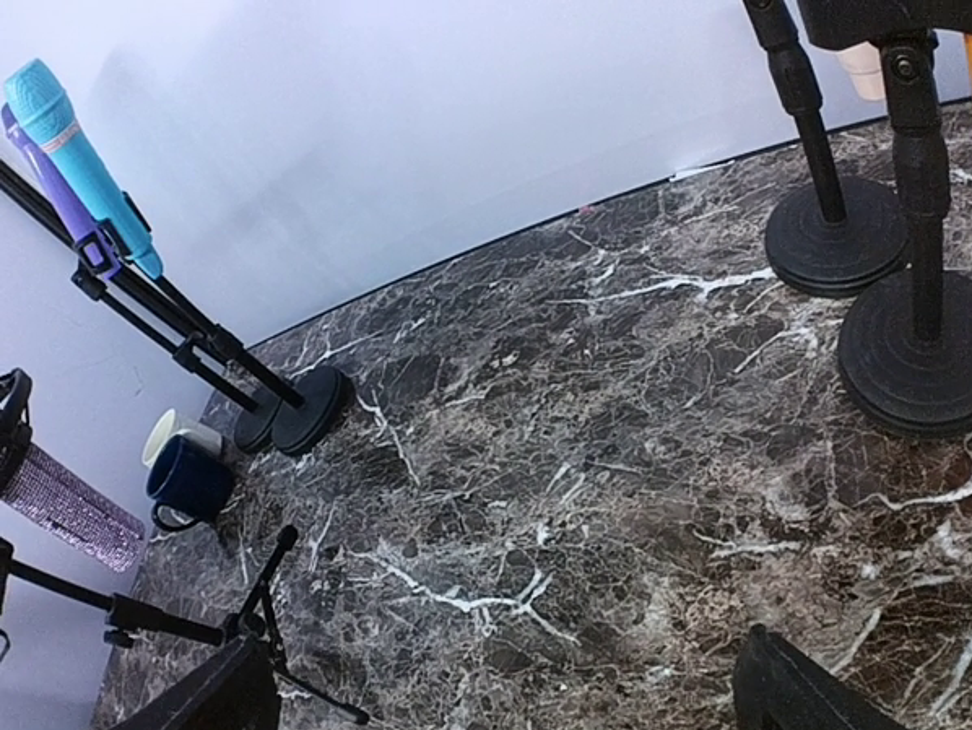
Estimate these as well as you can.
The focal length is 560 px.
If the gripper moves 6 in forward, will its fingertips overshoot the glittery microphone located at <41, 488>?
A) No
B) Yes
B
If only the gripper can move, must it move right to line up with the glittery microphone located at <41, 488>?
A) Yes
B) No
B
